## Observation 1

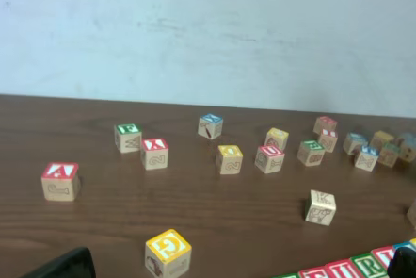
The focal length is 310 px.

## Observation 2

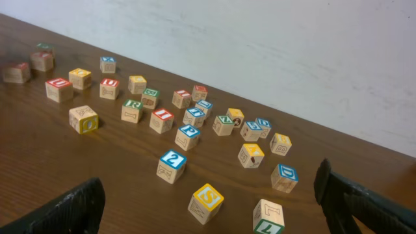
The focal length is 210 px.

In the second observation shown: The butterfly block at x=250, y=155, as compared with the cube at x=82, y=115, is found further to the right in the image.
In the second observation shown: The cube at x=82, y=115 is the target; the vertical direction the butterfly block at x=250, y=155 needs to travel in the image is up.
